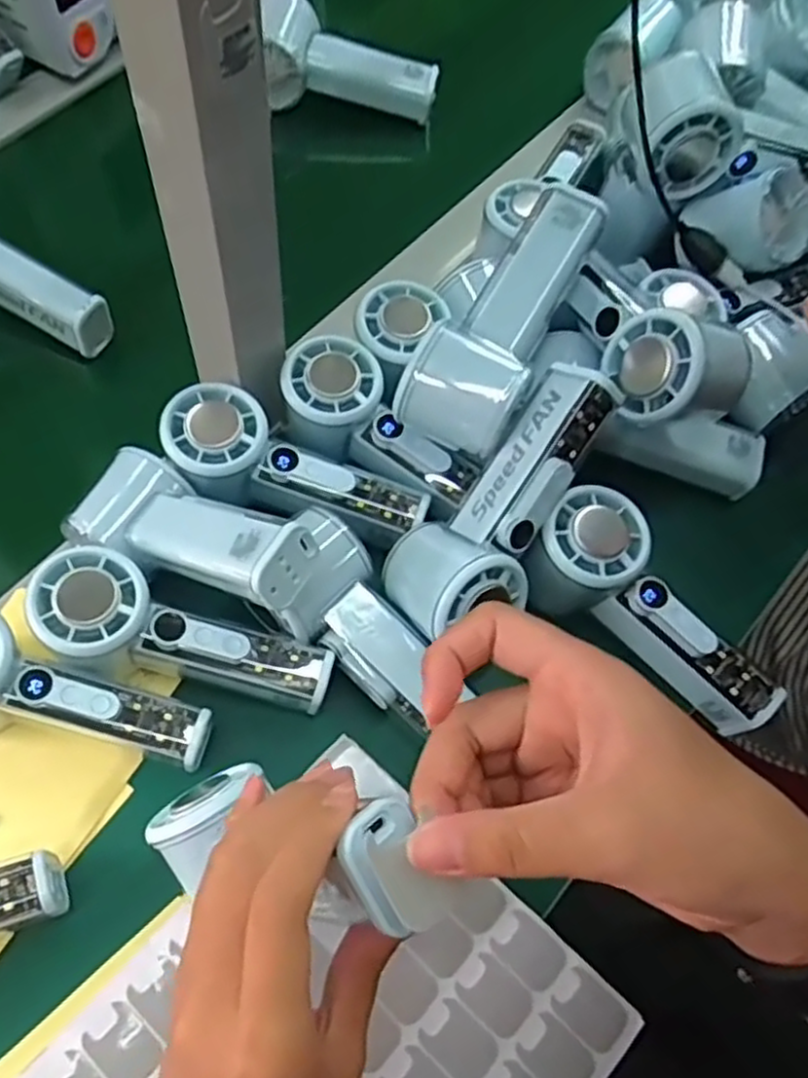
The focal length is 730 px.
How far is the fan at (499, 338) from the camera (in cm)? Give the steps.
Opposite edges: (563, 187), (434, 441)
True size ≈ 15.5 cm
Apparent size = √((563 - 434)² + (441 - 187)²) = 285 px
Depth = focal length × true size / apparent size = 730 × 15.5 / 285 = 39.7 cm
